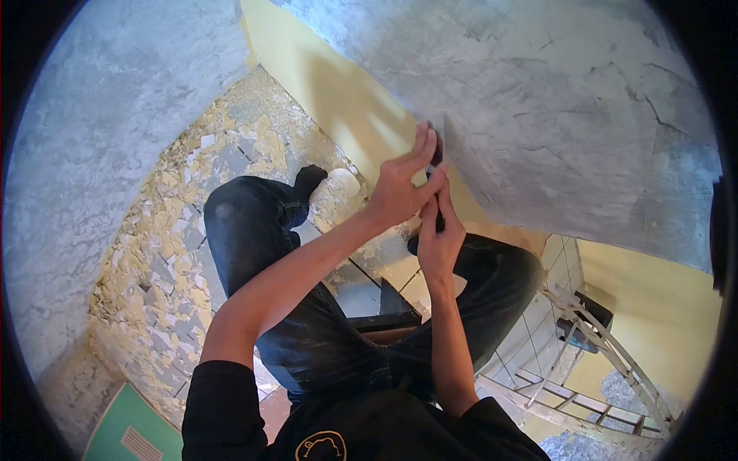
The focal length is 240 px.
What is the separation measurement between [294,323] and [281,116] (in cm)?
72.6

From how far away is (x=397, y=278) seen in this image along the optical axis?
94.9 centimetres

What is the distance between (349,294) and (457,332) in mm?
611

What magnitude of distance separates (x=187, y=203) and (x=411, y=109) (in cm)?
84.6

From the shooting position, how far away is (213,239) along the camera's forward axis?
0.278 meters

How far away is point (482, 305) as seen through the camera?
445mm

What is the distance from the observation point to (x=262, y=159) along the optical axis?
29.83 inches

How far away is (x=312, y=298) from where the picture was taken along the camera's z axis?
0.387 meters

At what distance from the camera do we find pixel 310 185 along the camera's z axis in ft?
2.456

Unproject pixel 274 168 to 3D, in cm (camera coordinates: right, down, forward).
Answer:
(-32.2, -24.0, 77.1)

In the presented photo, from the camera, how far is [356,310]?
908 millimetres

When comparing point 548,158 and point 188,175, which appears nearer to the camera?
point 548,158

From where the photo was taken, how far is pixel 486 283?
0.465 m

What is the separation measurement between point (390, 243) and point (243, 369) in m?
0.737

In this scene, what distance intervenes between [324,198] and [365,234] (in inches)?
22.18

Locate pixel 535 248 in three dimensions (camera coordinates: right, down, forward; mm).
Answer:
(951, 73, 1078)

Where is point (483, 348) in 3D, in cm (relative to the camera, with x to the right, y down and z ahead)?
(24.8, 23.8, 41.6)

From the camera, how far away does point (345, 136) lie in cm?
64.1

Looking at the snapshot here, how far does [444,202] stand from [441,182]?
2.7cm
